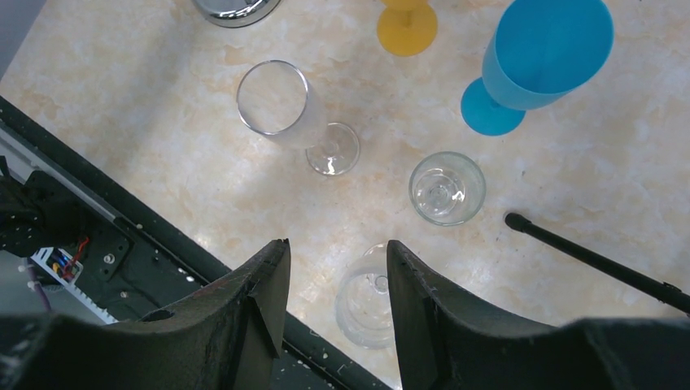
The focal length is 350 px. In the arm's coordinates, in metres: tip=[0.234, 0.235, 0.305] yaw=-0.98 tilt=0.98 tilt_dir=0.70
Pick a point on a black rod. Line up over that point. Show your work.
Black rod: pixel (665, 292)
Spot straight below the gripper: (378, 238)
Gap right in the image: about 0.225 m
Gap up in the image: about -0.039 m
Image right, in the arm's axes = (cos(yaw), sin(yaw)) = (cos(-0.98), sin(-0.98)) = (0.557, -0.830)
Image up, in the arm's axes = (-sin(yaw), cos(yaw)) = (0.830, 0.557)
Move = gap right * image right + gap up * image up = 0.225 * (0.557, -0.830) + (-0.039) * (0.830, 0.557) = (0.093, -0.208) m
Goal = tip + move = (0.234, 0.235) + (0.093, -0.208) = (0.327, 0.027) m
Length of the move = sqrt(0.093^2 + (-0.208)^2) = 0.228 m
Lined up before the move (within 0.02 m)? 0.228 >= 0.02, so no
